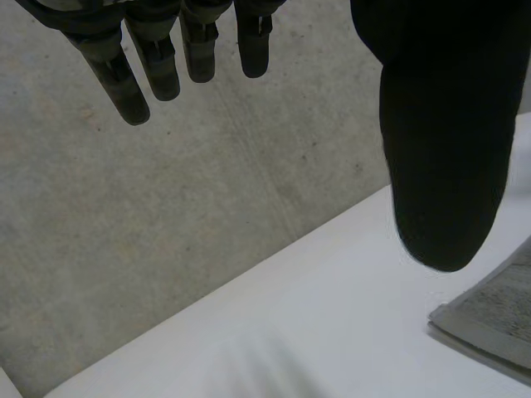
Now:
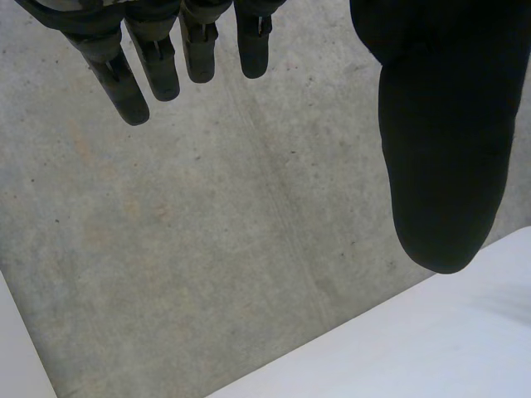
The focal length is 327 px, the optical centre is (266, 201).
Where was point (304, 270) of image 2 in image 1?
[263, 176]
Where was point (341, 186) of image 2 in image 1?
[296, 82]
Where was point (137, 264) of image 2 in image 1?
[64, 175]
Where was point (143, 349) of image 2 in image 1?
[84, 274]
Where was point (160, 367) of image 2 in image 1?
[106, 293]
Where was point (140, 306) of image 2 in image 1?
[74, 225]
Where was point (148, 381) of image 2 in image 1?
[93, 310]
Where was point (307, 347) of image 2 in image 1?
[273, 257]
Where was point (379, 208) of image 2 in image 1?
[340, 106]
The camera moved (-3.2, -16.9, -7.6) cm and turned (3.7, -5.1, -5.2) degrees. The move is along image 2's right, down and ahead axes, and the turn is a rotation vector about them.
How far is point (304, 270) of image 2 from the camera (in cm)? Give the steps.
Same point in image 1: (263, 176)
Lens distortion: small
Corrected for the turn = (263, 176) rotated by (-3.7, 5.1, 5.2) degrees = (293, 198)
Parallax in y = 198 − 270 = -72 px
Pixels from centre = 198 − 201 = -3 px
Depth = (focal length × move down − pixels from centre × move ahead) / parallax = (327 × (-16.9) − (-3) × (-7.6)) / (-72) = (-5526.3 − 22.8) / (-72) = -5549.1 / (-72) = 77.1 cm
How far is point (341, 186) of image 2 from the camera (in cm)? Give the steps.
Same point in image 1: (296, 82)
Lens distortion: small
Corrected for the turn = (296, 82) rotated by (-3.7, 5.1, 5.2) degrees = (334, 108)
Parallax in y = 108 − 186 = -78 px
Pixels from centre = 108 − 201 = -93 px
Depth = (focal length × move down − pixels from centre × move ahead) / parallax = (327 × (-16.9) − (-93) × (-7.6)) / (-78) = (-5526.3 − 706.8) / (-78) = -6233.1 / (-78) = 79.9 cm
